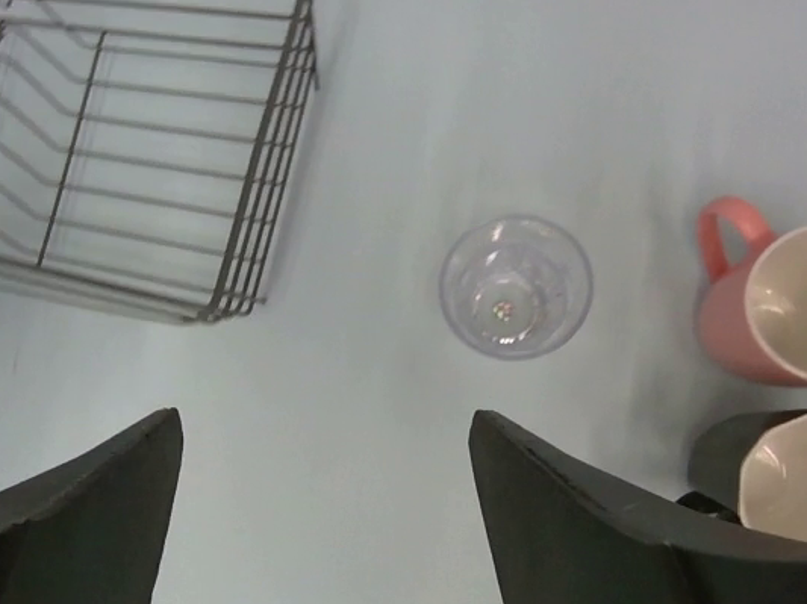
1. Suppose the pink cup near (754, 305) were carried across to the other side of the gripper. Would the gripper then be to the right of it, as the camera sees it?
Yes.
2. Someone facing the camera is told to glance toward the pink cup. With 12 o'clock straight ahead, should they glance nearer 9 o'clock or 3 o'clock?
9 o'clock.
